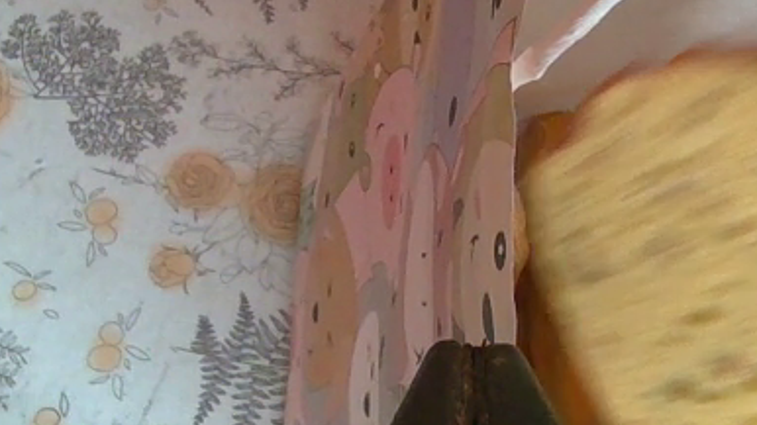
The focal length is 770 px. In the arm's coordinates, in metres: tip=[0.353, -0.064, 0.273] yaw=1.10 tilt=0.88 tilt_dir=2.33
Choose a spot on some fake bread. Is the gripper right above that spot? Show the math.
Fake bread: pixel (746, 216)
Where the gripper would land: (240, 388)
Offset right in the picture ≈ 0.079 m
Offset up in the picture ≈ 0.035 m
Picture right, in the arm's axes = (cos(yaw), sin(yaw)) = (cos(1.10), sin(1.10)) = (0.454, 0.891)
Picture up, in the arm's axes = (-sin(yaw), cos(yaw)) = (-0.891, 0.454)
Move = offset right × picture right + offset up × picture up = 0.079 × (0.454, 0.891) + 0.035 × (-0.891, 0.454) = (0.005, 0.086) m
Goal = tip + move = (0.353, -0.064) + (0.005, 0.086) = (0.358, 0.022) m
Distance to move = √(0.005² + 0.086²) = 0.086 m
Lined up (within 0.02 m)? 0.086 ≥ 0.02, so no
